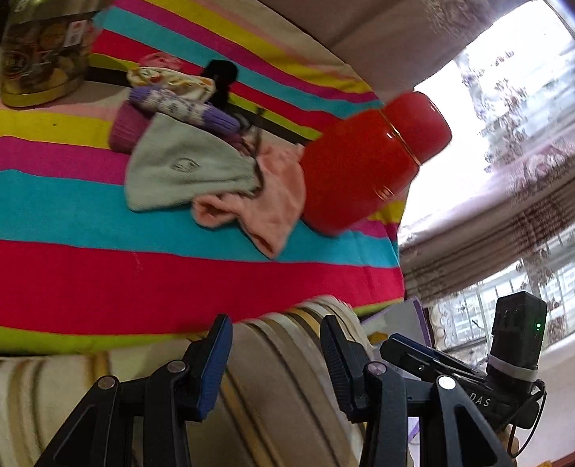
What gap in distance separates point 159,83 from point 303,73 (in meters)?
0.411

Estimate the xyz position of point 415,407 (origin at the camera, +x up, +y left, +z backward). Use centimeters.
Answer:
(-5.6, -4.4, -5.8)

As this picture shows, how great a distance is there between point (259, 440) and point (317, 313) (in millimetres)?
120

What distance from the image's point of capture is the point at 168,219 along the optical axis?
200 millimetres

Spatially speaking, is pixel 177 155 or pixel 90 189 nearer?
pixel 90 189

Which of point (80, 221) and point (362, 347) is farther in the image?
point (80, 221)

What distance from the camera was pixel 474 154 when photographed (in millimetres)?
886

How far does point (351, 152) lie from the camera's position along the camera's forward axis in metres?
0.271

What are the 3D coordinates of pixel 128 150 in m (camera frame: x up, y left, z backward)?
(0.086, 0.155, -0.196)

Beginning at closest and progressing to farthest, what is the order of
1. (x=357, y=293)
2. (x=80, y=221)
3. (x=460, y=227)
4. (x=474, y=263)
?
(x=80, y=221) → (x=357, y=293) → (x=460, y=227) → (x=474, y=263)

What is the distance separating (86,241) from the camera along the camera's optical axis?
14.4 cm

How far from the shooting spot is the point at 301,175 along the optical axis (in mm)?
303

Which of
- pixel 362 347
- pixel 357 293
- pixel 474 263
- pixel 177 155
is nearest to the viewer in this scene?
pixel 362 347

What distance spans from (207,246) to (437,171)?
119.3 centimetres

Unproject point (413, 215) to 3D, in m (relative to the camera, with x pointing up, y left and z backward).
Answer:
(0.109, -0.688, -1.218)

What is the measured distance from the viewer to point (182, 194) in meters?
0.205

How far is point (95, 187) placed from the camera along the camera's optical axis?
0.545 ft

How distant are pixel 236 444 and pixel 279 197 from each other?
23.8 centimetres

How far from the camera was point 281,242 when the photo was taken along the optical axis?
258mm

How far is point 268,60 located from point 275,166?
0.368m

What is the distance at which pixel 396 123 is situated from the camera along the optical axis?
24.1cm

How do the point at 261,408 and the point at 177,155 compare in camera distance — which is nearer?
the point at 261,408
